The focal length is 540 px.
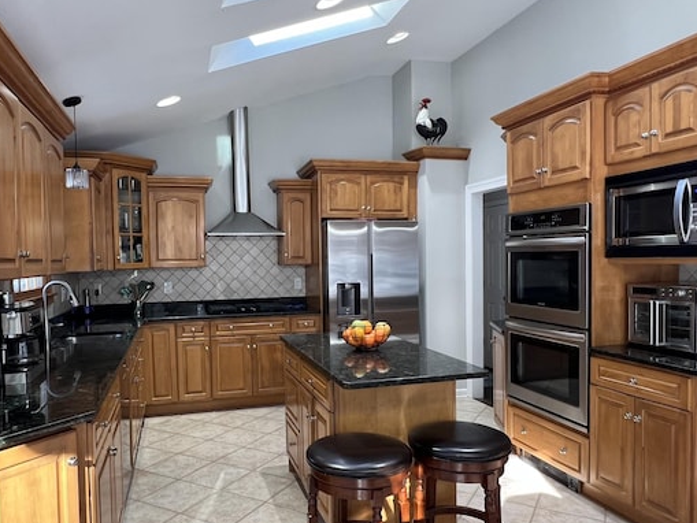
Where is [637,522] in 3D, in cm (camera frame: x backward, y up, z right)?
(-284, -134, 148)

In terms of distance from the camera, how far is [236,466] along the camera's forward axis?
3635 millimetres

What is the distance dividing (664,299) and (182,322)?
3685mm

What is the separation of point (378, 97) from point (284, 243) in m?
1.99

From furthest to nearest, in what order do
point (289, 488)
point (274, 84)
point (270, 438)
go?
point (274, 84)
point (270, 438)
point (289, 488)

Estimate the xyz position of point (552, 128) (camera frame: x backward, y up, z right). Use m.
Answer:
(-3.39, 0.80, 1.23)

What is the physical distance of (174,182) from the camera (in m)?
5.06

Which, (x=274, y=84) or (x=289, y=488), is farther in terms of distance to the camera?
(x=274, y=84)

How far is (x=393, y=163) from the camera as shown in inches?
209

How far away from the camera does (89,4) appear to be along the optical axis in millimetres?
2218

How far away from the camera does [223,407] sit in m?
5.00

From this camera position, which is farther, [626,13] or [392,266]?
[392,266]

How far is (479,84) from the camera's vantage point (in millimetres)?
5325

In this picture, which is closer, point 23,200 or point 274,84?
point 23,200

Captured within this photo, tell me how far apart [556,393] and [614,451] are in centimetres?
47

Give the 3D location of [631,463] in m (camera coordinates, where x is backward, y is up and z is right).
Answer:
(-2.82, -1.03, 1.44)

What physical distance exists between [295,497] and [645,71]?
300 cm

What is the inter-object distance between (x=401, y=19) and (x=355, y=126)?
173 centimetres

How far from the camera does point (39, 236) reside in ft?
7.86

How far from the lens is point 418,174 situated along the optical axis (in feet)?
17.9

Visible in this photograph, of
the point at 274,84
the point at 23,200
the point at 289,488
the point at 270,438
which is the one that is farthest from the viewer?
the point at 274,84

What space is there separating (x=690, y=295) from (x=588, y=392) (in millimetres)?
732

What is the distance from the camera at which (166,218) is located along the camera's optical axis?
5.06 metres
